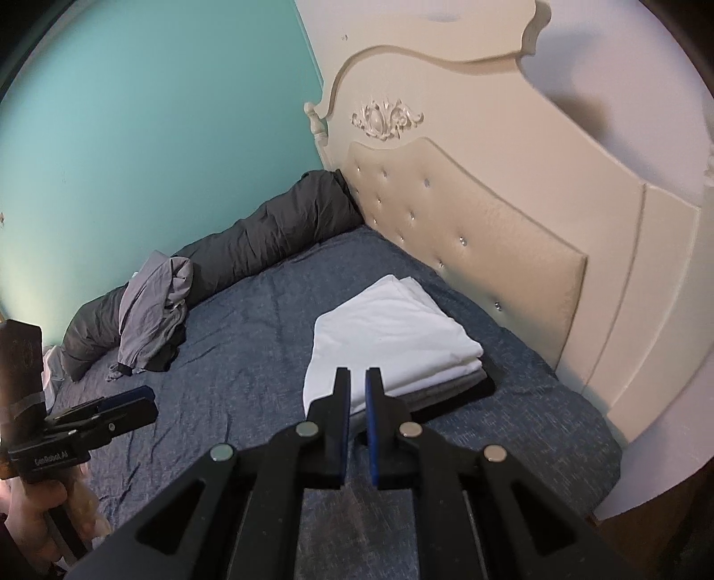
### Depth of the spot at pixel (556, 299) from the viewer?
A. 91.1 cm
B. 30.6 cm
C. 157.4 cm
D. 52.8 cm
B.

### checking depth order, the spot at pixel (350, 99) or the spot at pixel (313, 92) nearer the camera?
A. the spot at pixel (313, 92)
B. the spot at pixel (350, 99)
B.

### Which is the far one, the spot at pixel (593, 334) or the spot at pixel (173, 188)?
A. the spot at pixel (593, 334)
B. the spot at pixel (173, 188)
B.

